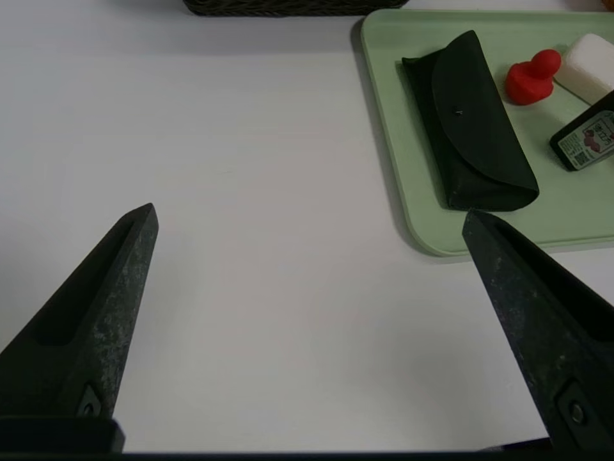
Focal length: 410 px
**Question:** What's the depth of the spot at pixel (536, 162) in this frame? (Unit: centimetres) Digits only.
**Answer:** 40.4

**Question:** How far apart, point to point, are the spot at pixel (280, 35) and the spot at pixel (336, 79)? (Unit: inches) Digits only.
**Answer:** 2.9

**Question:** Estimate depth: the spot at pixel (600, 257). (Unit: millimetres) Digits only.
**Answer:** 379

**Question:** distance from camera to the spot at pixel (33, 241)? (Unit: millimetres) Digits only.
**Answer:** 292

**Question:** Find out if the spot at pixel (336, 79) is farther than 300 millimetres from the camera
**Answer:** Yes.

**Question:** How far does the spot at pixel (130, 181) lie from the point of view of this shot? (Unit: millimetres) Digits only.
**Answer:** 323

